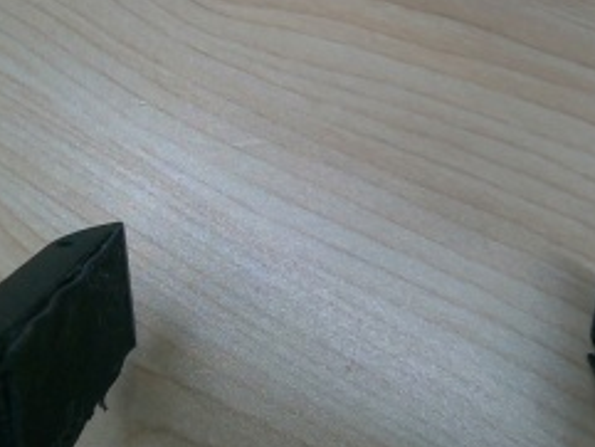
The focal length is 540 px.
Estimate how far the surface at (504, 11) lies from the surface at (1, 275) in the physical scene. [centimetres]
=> Approximately 13.0 cm.
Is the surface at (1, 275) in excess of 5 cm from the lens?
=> Yes.
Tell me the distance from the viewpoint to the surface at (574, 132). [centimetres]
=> 11.4 cm, roughly.
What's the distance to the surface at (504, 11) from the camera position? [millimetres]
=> Roughly 129 mm from the viewpoint.
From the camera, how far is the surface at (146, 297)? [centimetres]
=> Somewhere near 10.9 cm.
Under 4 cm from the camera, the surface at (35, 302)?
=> No.
